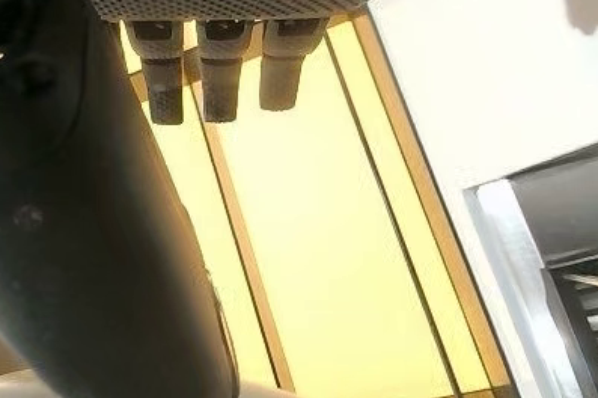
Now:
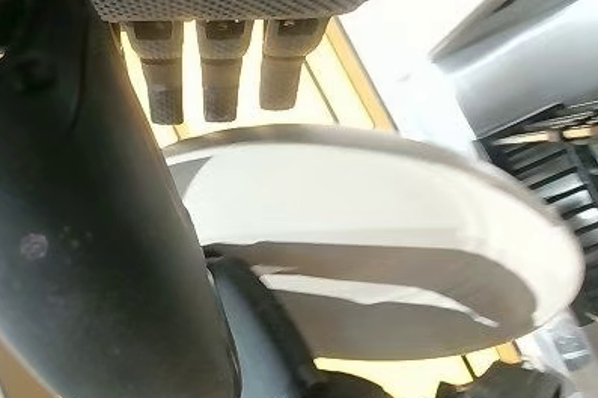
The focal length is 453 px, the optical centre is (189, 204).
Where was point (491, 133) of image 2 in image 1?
[563, 264]
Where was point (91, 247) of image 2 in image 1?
on the gripper
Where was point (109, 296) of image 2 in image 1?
on the gripper
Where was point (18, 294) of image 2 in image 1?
on the gripper
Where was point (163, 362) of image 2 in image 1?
on the gripper
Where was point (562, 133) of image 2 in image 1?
out of view
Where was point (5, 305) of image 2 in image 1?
on the gripper
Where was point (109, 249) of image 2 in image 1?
on the gripper
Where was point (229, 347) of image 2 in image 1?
on the gripper
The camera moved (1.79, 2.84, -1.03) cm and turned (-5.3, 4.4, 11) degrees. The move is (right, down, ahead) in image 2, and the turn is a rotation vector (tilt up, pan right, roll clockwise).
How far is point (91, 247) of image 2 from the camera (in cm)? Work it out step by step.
Match in image 1: it moves with the camera, so can't triangulate
Depth ≈ 6.2 cm
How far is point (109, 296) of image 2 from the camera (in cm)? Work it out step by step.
Match in image 1: it moves with the camera, so can't triangulate
Depth ≈ 6.7 cm
